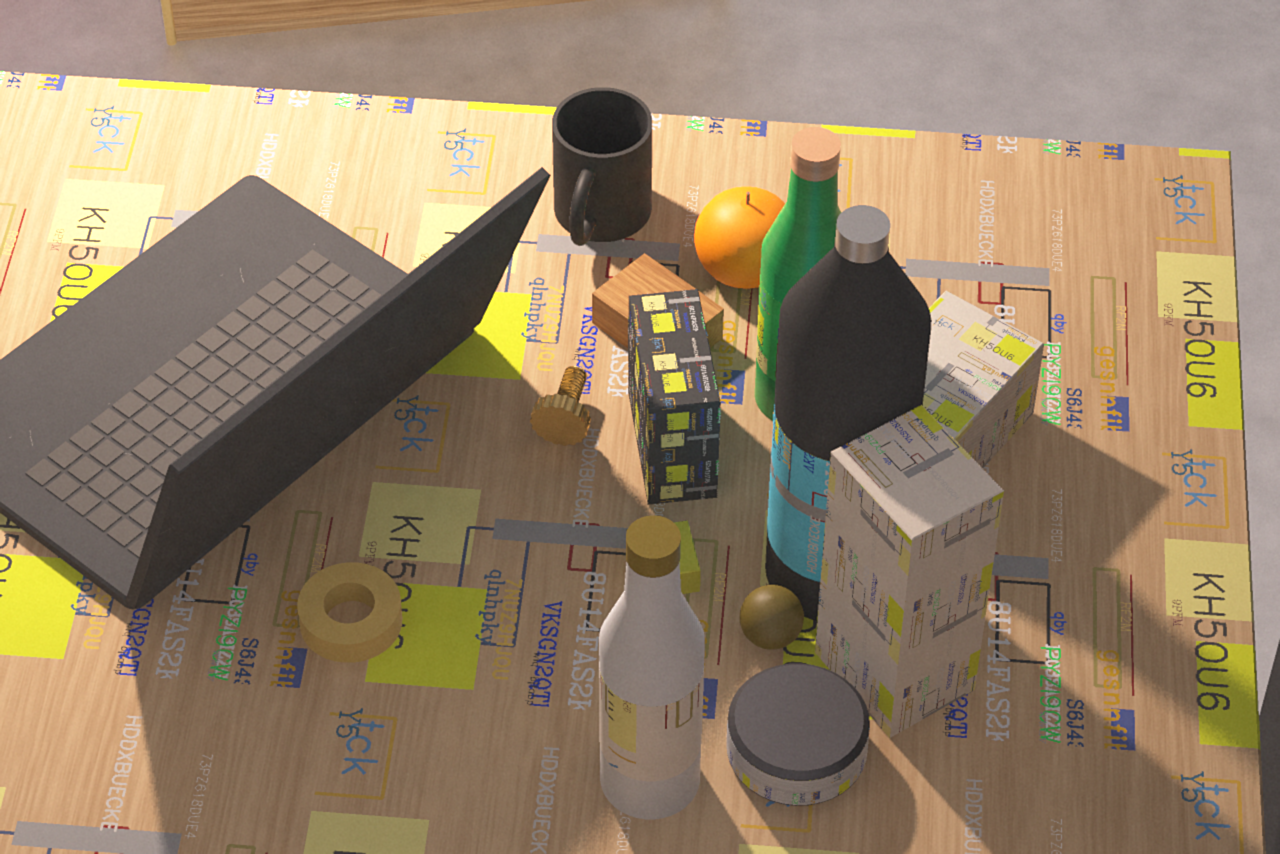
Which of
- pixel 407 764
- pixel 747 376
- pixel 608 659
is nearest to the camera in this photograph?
pixel 608 659

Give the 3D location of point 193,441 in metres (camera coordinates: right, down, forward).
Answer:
(-0.290, 0.009, 2.035)

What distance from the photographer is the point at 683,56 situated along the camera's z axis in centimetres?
365.0

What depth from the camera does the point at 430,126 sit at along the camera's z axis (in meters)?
2.246

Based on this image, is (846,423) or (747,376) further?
(747,376)

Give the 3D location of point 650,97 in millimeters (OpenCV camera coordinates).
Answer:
(12, -379, 3605)

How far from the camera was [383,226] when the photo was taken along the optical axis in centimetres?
218.1

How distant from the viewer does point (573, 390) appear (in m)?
2.048

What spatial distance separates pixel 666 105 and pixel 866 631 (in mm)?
1806

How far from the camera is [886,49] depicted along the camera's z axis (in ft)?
12.007

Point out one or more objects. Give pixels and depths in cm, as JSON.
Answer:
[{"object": "bottle", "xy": [837, 384], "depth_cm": 178.9}, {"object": "ball", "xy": [771, 617], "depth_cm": 191.5}]

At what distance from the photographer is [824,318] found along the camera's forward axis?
1.775 metres

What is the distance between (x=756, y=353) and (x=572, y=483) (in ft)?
0.485

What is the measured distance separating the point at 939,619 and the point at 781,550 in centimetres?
13.6

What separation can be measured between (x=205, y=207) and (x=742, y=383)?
0.399 meters

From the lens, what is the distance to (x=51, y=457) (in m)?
2.025

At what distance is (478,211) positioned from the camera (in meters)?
2.191

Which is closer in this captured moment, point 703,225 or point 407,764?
point 407,764
